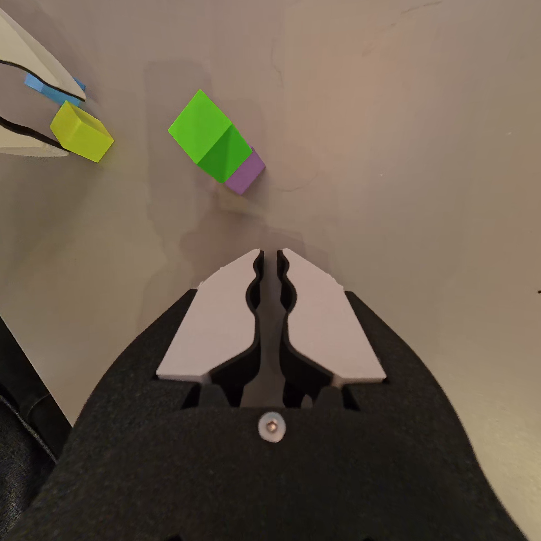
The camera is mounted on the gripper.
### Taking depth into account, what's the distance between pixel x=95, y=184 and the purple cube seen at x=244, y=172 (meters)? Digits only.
0.147

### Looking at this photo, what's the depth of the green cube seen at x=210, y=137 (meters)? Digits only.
0.106

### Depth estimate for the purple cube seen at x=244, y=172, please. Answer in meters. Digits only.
0.138

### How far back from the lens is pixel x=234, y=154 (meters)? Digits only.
0.120

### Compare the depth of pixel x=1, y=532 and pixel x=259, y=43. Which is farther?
pixel x=1, y=532

